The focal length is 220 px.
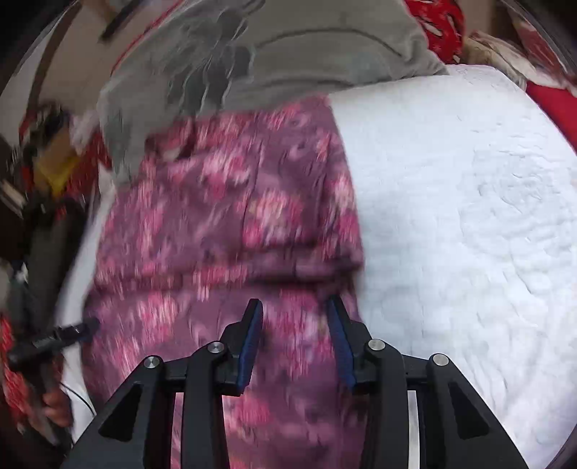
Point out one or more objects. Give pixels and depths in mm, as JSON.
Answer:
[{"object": "white cover", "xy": [469, 217], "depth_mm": 104}]

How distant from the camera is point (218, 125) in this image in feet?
0.792

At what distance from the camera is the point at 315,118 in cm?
17.0

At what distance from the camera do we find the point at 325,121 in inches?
6.54

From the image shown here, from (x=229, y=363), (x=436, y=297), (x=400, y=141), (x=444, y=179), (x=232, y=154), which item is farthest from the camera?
(x=232, y=154)

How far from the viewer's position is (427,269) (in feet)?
0.347

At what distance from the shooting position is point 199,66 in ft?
0.688

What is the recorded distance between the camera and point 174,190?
217 millimetres

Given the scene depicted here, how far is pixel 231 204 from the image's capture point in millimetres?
163

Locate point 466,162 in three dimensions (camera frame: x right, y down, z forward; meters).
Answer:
(0.128, -0.061, 0.117)

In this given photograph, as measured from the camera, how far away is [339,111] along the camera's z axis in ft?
0.657

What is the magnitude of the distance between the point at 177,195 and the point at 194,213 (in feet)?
0.169

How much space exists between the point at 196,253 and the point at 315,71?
24.0 cm

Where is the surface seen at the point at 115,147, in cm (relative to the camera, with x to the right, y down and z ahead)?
(-37.7, -20.9, 32.6)

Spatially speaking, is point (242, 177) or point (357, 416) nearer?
point (357, 416)

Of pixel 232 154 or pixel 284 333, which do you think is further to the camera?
pixel 232 154

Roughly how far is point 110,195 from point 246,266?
66.5 cm

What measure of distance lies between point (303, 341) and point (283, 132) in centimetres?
16.7
